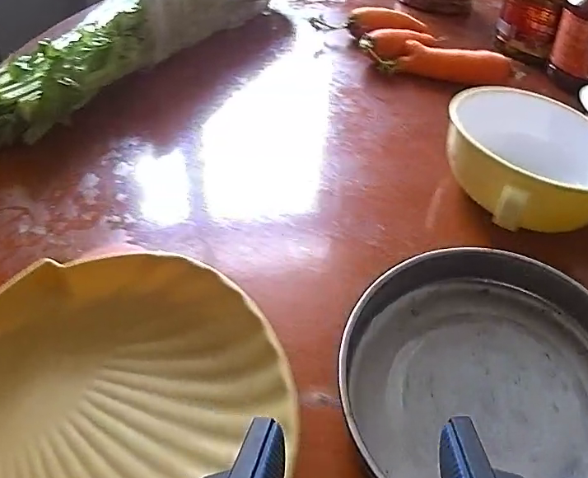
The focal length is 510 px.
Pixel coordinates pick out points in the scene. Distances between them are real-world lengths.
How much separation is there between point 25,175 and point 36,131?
40mm

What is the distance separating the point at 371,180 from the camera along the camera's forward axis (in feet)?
1.002

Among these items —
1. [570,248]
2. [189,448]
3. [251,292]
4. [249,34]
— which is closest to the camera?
[189,448]

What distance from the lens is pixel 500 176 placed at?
24.4 cm

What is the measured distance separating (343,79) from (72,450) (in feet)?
1.149

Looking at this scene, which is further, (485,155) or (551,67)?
(551,67)

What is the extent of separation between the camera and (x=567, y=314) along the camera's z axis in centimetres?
20.8

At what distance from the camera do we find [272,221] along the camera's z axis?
0.275 metres

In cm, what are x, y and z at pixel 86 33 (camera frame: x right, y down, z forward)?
(-16.7, -16.4, 35.2)

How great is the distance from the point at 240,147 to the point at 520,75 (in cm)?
30.3

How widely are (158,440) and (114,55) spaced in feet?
0.992

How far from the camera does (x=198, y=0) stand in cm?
40.4

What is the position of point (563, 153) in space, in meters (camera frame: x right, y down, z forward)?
(0.178, -0.062, 0.302)

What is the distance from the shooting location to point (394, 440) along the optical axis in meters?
0.173

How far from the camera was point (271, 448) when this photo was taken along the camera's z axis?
4.18 inches

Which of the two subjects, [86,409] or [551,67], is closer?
[86,409]

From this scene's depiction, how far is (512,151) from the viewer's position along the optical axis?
0.313 m

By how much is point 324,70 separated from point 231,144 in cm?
14.2

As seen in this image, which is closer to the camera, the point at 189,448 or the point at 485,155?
the point at 189,448

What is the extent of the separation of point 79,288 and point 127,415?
0.056 metres

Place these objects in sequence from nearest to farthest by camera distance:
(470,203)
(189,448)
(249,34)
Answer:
(189,448)
(470,203)
(249,34)

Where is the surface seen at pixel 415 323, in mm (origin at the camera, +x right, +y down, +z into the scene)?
(52, 36, 209)

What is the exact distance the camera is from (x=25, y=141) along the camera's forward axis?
33.7 centimetres
